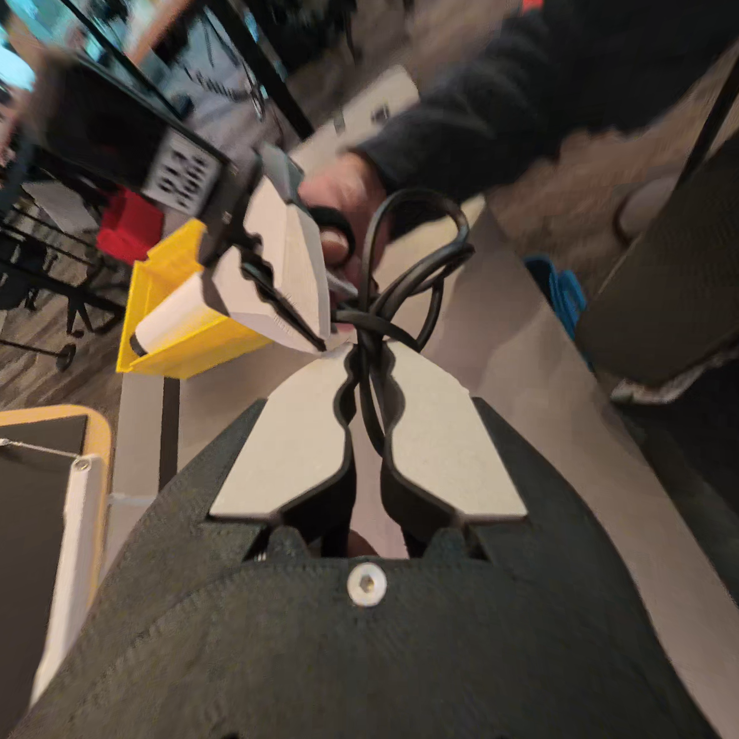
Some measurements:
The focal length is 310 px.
distance from camera to the yellow bin near (204,348): 0.453 meters
camera depth of pixel (674,24): 0.197 meters
which farther pixel (222,165) or the table near (500,340): the table near (500,340)
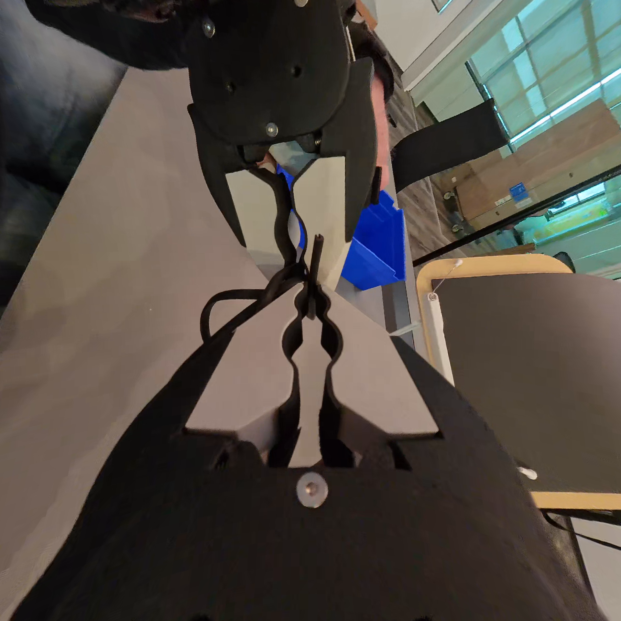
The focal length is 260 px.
distance from camera to the grey table near (101,235): 0.292 meters
camera depth of the blue bin near (376,242): 0.632 meters
which farther pixel (283,369) or the black panel near (537,369): the black panel near (537,369)
